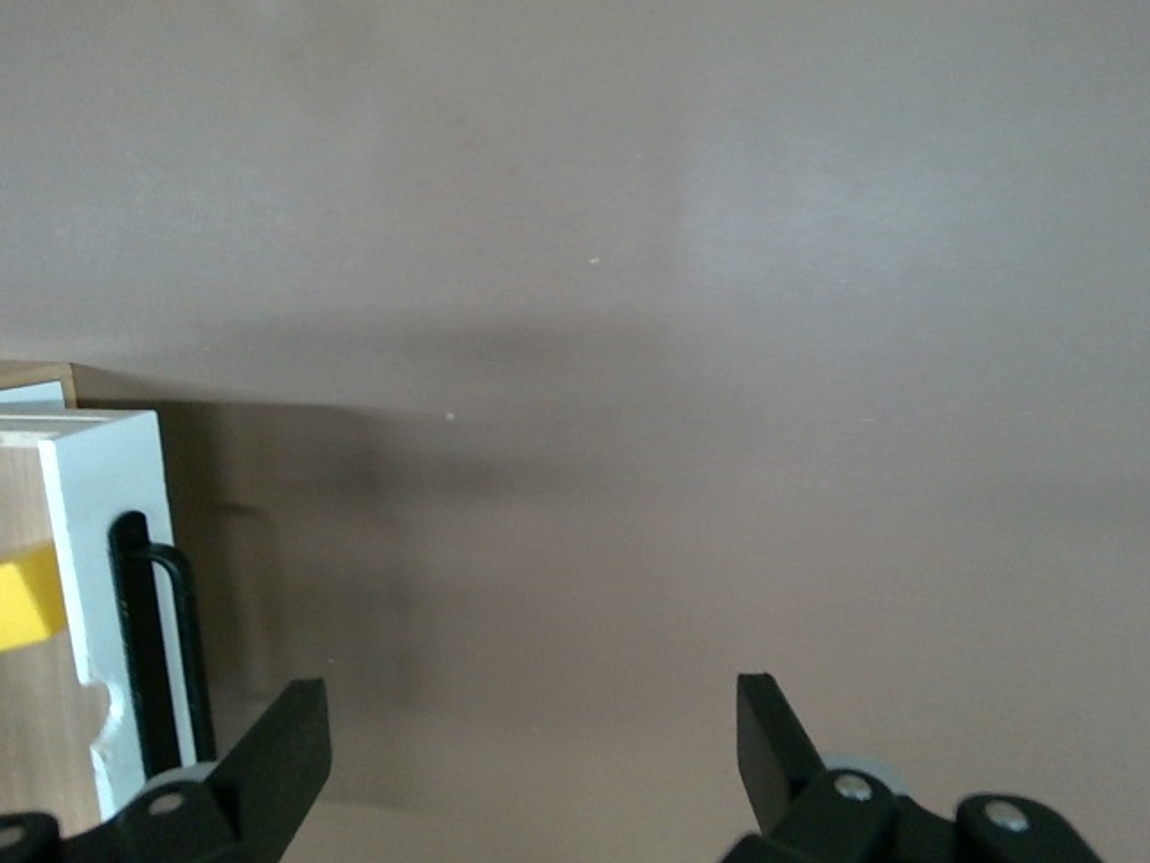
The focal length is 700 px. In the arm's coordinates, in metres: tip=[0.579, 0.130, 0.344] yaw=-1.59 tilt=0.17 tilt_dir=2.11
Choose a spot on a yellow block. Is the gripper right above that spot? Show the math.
Yellow block: pixel (33, 619)
Going straight down, the gripper lands at: (631, 416)
Offset right in the image ≈ -0.354 m
Offset up in the image ≈ -0.103 m
Image right, in the arm's axes = (cos(yaw), sin(yaw)) = (cos(-1.59), sin(-1.59)) = (-0.019, -1.000)
Image up, in the arm's axes = (-sin(yaw), cos(yaw)) = (1.000, -0.019)
Move = offset right × image right + offset up × image up = -0.354 × (-0.019, -1.000) + (-0.103) × (1.000, -0.019) = (-0.096, 0.356) m
Goal = tip + move = (0.579, 0.130) + (-0.096, 0.356) = (0.483, 0.486) m
Distance to move = √((-0.096)² + 0.356²) = 0.369 m
Lined up (within 0.02 m)? 0.369 ≥ 0.02, so no
